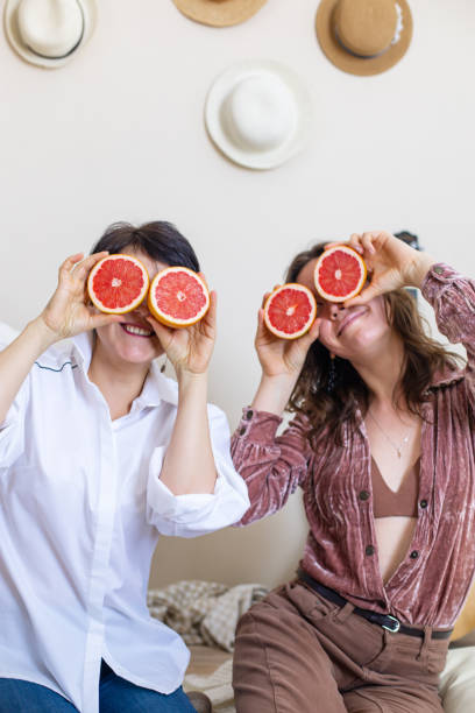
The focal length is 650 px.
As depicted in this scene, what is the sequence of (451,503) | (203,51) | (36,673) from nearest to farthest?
1. (36,673)
2. (451,503)
3. (203,51)

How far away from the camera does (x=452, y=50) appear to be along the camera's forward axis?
3.32 meters

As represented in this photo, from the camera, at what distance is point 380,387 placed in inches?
95.3

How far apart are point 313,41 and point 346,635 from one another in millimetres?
2743

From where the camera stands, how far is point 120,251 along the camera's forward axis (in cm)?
211

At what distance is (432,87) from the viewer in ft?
10.9

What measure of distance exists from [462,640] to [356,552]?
811mm

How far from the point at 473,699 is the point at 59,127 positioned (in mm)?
2949

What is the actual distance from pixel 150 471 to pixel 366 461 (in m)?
0.76

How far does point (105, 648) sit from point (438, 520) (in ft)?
3.61

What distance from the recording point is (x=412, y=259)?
228 centimetres

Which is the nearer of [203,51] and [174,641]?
[174,641]

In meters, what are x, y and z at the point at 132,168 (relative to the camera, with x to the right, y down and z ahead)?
(-0.52, -0.93, 3.22)

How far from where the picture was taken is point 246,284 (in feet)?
10.8

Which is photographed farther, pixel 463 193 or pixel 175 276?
pixel 463 193

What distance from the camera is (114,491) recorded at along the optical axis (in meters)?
1.90

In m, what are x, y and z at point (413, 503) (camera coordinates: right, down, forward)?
(0.59, 0.49, 2.18)

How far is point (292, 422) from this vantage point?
2523mm

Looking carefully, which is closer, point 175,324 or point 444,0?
point 175,324

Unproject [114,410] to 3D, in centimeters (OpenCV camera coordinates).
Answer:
(-39, 17, 208)

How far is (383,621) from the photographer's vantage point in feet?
6.83

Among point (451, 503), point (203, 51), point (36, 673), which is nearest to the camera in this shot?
point (36, 673)

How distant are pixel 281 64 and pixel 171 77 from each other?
544 millimetres
